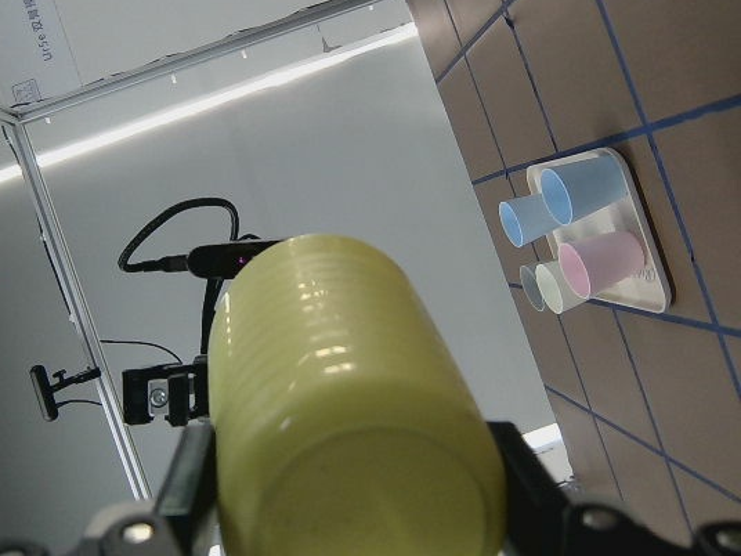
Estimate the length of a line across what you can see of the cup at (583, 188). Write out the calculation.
Physical size ≈ 6.5 cm
Endpoints: (576, 162), (591, 212)
Size in pixels = √((591 - 576)² + (212 - 162)²) = 52 px
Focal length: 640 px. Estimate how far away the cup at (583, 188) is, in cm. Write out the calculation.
Depth = focal length · physical size / size in pixels = 640 · 6.5 / 52 = 80.0 cm
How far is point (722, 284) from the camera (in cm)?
68.8
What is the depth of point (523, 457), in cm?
13.3
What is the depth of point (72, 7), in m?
2.648
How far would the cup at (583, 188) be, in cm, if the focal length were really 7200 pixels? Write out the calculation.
Depth = focal length · physical size / size in pixels = 7200 · 6.5 / 52 = 900.0 cm
